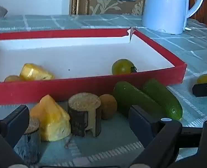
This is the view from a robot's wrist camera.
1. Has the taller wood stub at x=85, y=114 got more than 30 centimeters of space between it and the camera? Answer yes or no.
no
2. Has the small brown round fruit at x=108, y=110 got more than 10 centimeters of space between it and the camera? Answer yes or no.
yes
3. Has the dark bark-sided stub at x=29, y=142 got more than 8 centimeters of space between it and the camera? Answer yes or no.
yes
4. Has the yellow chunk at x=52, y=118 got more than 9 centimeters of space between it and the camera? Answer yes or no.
yes
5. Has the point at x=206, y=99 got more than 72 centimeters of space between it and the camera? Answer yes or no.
no
